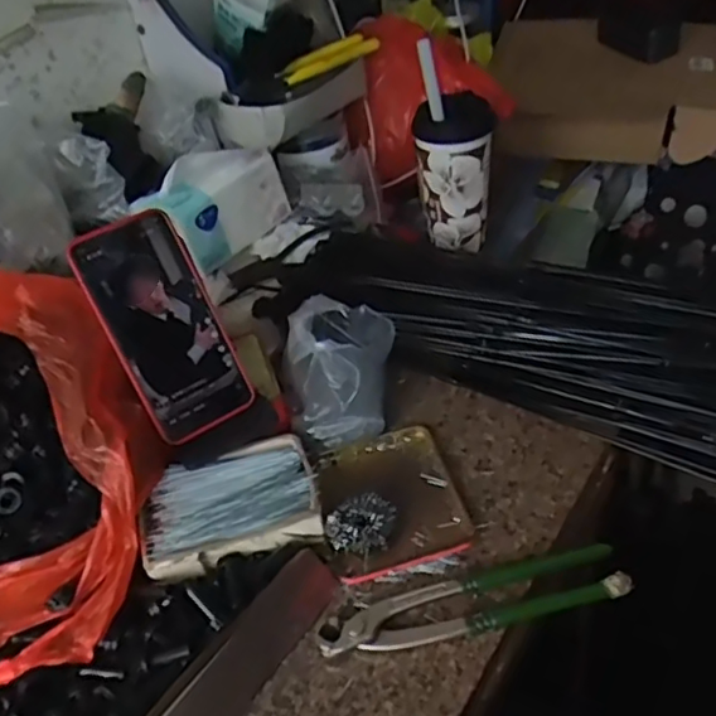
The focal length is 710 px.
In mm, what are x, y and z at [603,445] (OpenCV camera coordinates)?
(187, 67, 543)

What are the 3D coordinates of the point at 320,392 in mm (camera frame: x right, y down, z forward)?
(-29, 27, 557)

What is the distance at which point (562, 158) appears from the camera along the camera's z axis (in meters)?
1.045

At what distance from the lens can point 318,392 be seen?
0.557m

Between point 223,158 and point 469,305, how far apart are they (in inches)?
12.22

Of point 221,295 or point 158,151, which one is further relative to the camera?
point 158,151

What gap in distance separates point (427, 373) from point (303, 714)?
29.7 cm

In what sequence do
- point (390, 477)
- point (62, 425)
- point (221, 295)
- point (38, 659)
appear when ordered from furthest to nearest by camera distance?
point (221, 295)
point (390, 477)
point (62, 425)
point (38, 659)

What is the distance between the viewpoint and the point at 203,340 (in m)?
0.536

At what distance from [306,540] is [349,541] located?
0.104ft

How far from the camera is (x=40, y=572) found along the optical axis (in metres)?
0.456

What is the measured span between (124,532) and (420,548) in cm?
20.4

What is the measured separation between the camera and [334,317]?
628 millimetres

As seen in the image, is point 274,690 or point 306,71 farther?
point 306,71

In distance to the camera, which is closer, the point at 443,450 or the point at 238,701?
the point at 238,701

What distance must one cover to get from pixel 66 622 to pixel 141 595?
48 mm

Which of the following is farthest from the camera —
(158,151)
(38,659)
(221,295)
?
(158,151)

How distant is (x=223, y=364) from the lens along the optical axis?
1.780 feet

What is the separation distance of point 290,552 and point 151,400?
0.493ft

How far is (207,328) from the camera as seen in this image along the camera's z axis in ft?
1.757

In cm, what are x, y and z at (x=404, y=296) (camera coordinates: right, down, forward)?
(4.3, -5.7, 65.8)

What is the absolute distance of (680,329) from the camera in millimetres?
580

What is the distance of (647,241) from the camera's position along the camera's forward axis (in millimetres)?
1288
